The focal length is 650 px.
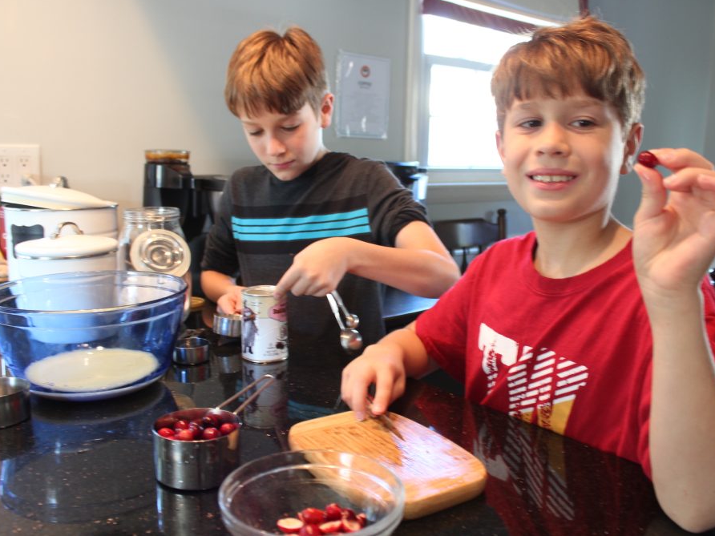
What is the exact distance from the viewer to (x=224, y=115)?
6.75 feet

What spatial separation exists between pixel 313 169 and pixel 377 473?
0.91 m

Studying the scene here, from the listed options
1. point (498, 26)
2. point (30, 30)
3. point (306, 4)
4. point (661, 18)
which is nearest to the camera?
point (30, 30)

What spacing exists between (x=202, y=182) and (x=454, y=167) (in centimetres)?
140

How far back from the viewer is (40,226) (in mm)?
1266

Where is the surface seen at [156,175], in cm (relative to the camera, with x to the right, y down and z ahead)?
(-52, -24, 170)

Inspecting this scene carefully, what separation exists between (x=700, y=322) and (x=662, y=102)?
3.28 m

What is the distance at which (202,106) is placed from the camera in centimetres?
201

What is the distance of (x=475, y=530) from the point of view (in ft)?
1.80

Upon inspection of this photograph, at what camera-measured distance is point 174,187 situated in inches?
66.5

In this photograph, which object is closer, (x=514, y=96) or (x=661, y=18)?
(x=514, y=96)

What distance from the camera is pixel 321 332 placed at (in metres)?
1.29

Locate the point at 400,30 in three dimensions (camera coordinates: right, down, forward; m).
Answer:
(0.16, -0.90, 2.44)

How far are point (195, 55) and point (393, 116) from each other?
824 millimetres

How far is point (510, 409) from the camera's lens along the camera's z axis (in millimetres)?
878

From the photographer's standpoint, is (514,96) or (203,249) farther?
(203,249)

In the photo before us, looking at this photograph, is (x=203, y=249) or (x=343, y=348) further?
(x=203, y=249)

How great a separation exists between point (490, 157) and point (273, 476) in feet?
8.38

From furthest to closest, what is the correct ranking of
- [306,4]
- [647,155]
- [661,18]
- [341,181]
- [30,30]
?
1. [661,18]
2. [306,4]
3. [30,30]
4. [341,181]
5. [647,155]

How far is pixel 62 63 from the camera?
1748 millimetres

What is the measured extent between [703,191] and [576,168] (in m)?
0.25

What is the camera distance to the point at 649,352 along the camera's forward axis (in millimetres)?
745

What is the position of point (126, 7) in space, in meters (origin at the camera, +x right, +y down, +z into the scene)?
(-0.64, -0.73, 1.82)
